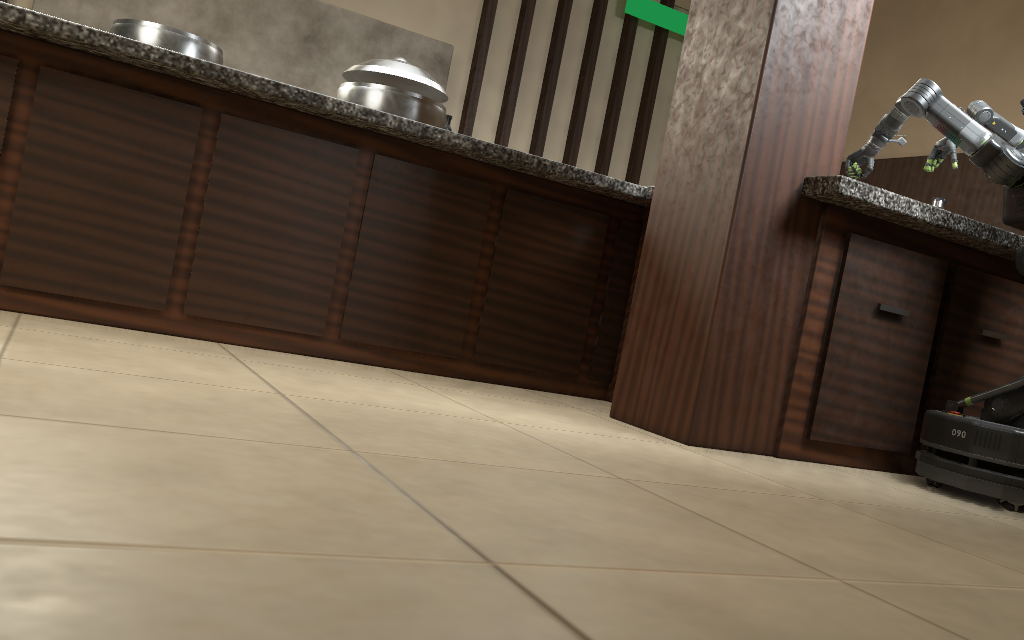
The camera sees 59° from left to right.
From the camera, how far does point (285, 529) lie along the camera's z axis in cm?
107.8

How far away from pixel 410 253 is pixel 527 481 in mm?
1782

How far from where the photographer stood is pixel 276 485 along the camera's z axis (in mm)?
1281

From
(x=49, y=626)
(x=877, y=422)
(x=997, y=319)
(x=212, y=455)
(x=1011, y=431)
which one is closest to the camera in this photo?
(x=49, y=626)

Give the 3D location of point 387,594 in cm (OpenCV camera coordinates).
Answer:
(-12.8, 28.2, 92.3)

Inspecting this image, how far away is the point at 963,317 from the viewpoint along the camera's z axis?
125.30 inches

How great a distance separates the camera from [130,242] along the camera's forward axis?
2898 millimetres

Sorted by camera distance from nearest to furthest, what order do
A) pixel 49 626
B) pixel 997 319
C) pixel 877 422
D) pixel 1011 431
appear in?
pixel 49 626 → pixel 1011 431 → pixel 877 422 → pixel 997 319

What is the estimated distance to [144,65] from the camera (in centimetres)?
284.2

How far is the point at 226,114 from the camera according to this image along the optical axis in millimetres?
2990

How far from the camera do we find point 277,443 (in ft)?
5.175

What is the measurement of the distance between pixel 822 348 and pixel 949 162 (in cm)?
342.7

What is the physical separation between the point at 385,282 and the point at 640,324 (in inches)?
37.12

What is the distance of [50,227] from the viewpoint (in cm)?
279.2

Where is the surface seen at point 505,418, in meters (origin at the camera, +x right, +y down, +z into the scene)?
(-0.018, 0.280, 2.555)

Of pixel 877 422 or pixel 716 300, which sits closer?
pixel 716 300

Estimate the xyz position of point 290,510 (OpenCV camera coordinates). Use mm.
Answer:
(-287, 247, 1166)

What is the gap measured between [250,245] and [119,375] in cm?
115.2

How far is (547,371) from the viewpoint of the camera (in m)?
3.637

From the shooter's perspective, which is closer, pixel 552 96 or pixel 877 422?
pixel 877 422

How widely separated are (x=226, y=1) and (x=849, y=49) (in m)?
4.301

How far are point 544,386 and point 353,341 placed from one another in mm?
832

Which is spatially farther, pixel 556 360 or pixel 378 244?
pixel 556 360
